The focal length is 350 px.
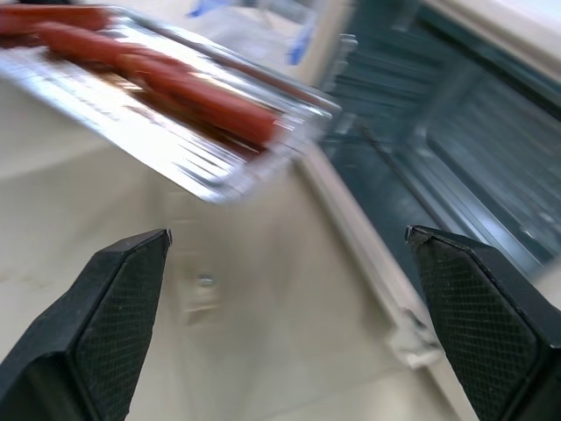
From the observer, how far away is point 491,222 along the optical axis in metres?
0.355

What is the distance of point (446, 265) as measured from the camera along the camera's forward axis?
8.2 centimetres

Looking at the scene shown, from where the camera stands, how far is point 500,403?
64 millimetres

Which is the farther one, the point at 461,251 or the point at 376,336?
the point at 376,336

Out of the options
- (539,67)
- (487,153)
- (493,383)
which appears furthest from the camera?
(487,153)

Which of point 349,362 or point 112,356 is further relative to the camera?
point 349,362

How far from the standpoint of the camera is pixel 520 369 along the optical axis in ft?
0.195

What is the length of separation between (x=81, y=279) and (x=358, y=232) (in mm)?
218

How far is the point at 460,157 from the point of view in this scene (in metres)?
0.375

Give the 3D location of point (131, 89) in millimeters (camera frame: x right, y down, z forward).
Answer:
(-84, -70, 198)

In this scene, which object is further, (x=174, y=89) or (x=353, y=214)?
(x=353, y=214)

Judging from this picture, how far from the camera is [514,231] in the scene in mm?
334

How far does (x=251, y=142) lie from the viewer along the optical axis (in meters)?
0.180

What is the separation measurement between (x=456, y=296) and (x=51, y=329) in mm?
81

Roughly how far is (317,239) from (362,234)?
1.92 inches

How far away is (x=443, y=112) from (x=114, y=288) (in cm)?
39.6

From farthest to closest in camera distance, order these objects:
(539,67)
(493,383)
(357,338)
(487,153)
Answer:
1. (487,153)
2. (357,338)
3. (539,67)
4. (493,383)

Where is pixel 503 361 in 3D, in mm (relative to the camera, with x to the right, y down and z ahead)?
(42, 28, 63)

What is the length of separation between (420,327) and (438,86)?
0.263 meters

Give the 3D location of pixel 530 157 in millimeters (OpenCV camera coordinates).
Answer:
(231, -48, 310)

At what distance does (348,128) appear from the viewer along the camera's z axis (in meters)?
0.381

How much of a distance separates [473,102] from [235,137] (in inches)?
11.35

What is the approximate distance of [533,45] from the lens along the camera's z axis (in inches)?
6.53
